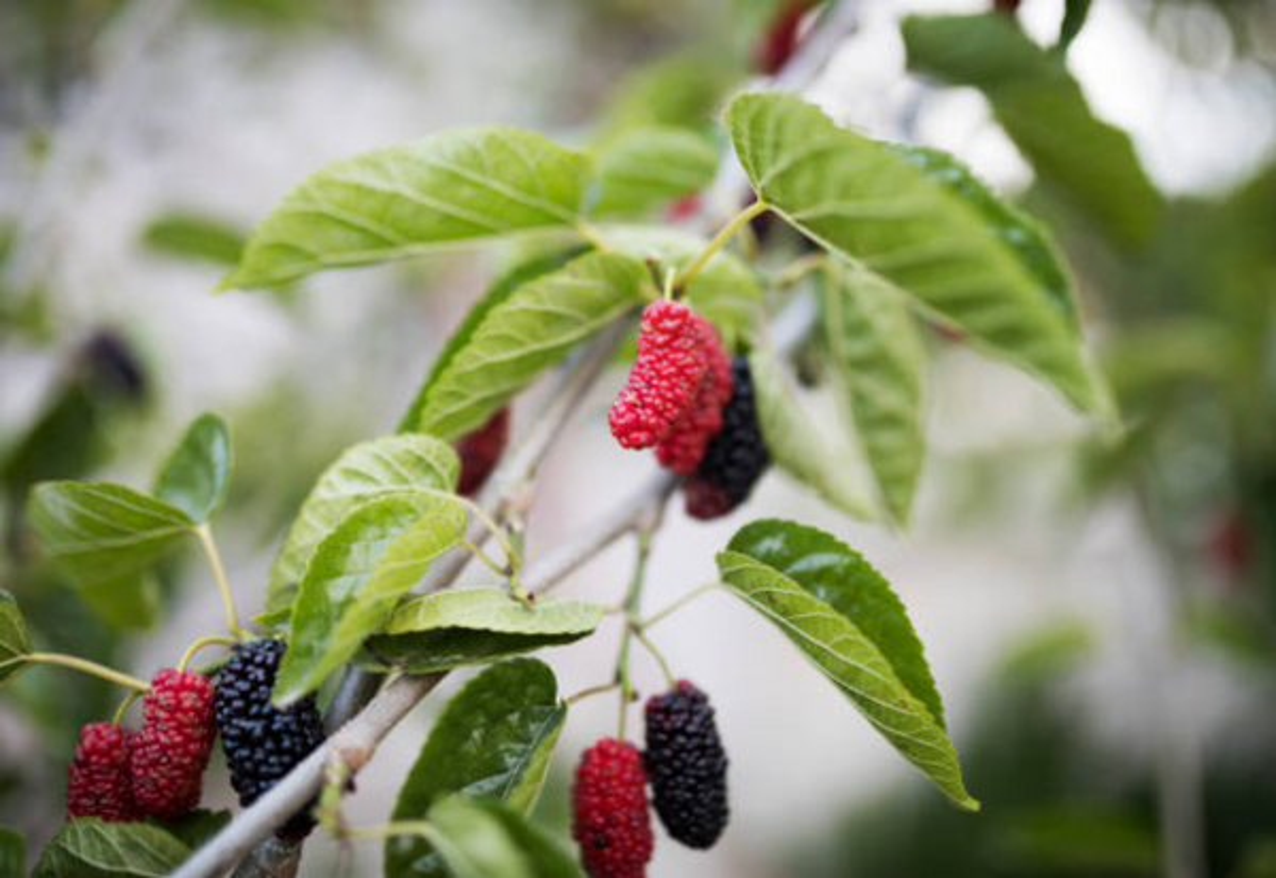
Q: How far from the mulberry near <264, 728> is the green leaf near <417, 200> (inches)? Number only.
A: 3.0
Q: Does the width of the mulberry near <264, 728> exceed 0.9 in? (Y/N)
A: N
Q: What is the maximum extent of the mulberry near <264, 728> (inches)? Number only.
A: 1.0
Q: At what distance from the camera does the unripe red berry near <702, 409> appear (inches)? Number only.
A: 7.1
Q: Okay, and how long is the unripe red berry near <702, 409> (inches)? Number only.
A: 0.9
